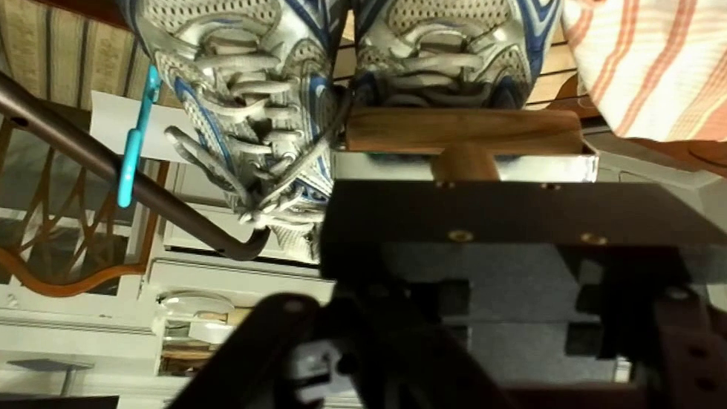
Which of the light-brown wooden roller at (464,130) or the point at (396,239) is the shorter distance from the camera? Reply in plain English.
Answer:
Between the light-brown wooden roller at (464,130) and the point at (396,239), the lens is nearest to the point at (396,239).
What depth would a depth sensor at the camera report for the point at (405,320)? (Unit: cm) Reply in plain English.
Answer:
In this image, the depth of the point at (405,320) is roughly 11.0 centimetres.
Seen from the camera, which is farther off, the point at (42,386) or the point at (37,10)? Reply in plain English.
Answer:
Comparing how far the point at (42,386) and the point at (37,10) are from the camera, the farther is the point at (42,386).
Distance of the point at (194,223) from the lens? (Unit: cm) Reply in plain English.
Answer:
The camera is separated from the point at (194,223) by 35.0 centimetres.
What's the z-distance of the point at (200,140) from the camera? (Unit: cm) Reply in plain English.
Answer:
The point at (200,140) is at a depth of 30.5 centimetres.
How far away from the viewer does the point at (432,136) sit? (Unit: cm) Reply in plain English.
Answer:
The depth of the point at (432,136) is 21.4 centimetres.
